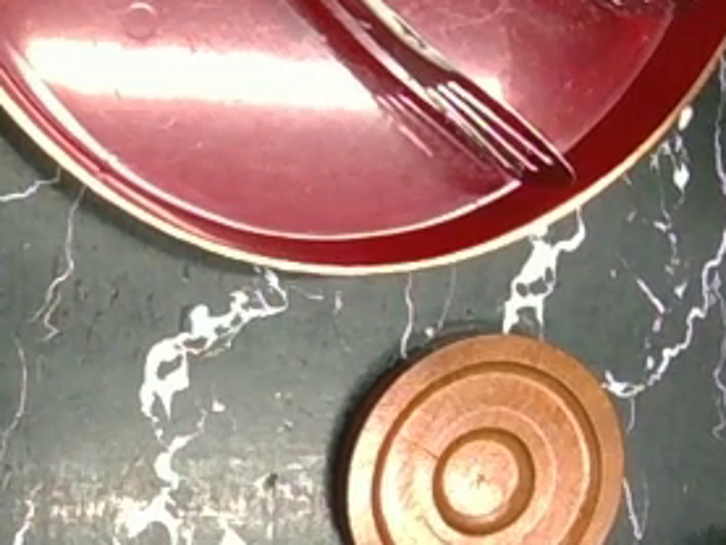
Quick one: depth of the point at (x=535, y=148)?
about 16 inches
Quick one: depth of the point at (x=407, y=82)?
about 16 inches
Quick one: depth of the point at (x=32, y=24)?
about 14 inches
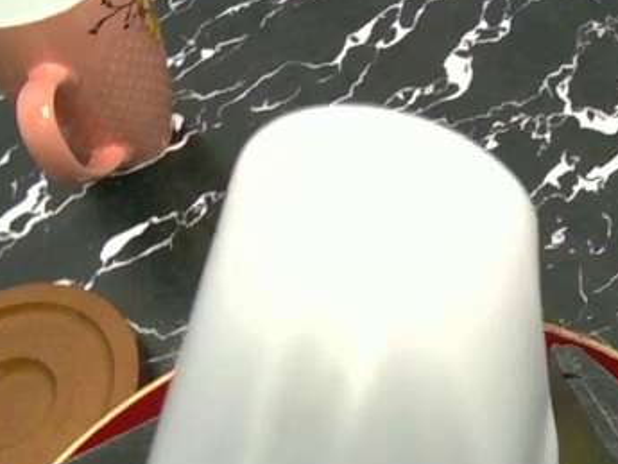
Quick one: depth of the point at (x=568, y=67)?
about 15 inches
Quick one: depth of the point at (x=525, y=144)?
about 15 inches
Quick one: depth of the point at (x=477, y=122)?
about 15 inches
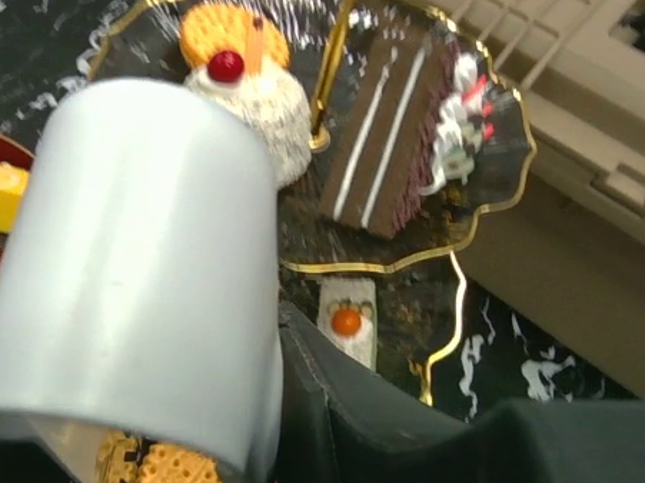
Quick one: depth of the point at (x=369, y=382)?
about 4 inches
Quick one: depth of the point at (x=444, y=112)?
about 9 inches
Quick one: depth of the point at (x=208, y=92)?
about 8 inches
